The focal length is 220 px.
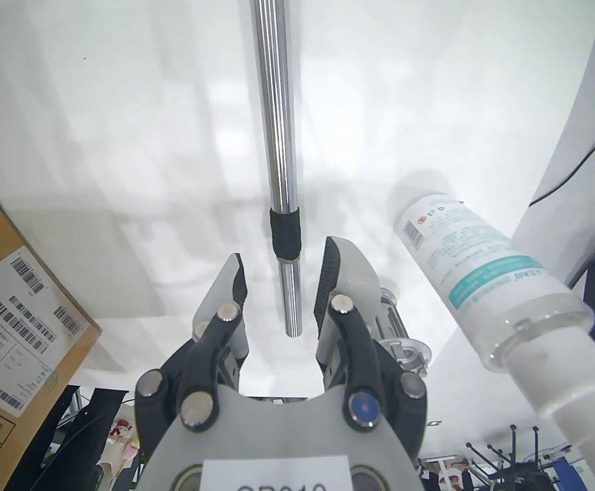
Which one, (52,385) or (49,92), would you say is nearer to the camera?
(49,92)

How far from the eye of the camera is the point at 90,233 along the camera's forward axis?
168 mm

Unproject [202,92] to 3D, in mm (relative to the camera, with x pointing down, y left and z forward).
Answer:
(-81, 44, 111)

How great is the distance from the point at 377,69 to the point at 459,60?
0.132 ft

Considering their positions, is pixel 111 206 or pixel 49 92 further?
pixel 111 206

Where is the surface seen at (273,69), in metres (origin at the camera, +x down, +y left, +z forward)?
(-0.082, 0.007, 0.098)

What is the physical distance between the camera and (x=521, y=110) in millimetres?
107

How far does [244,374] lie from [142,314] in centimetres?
14.2

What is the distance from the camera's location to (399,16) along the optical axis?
0.293 ft

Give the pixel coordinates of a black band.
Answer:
[286,234]

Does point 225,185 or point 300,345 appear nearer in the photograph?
point 225,185

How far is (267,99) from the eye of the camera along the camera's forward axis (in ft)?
0.346

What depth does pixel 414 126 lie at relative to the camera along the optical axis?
11.6cm

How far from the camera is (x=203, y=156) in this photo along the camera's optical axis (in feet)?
0.431

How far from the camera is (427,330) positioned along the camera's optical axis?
21.8 centimetres

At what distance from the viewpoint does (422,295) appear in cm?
19.2

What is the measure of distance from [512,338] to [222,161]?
0.504ft

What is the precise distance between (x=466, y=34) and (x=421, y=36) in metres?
0.022
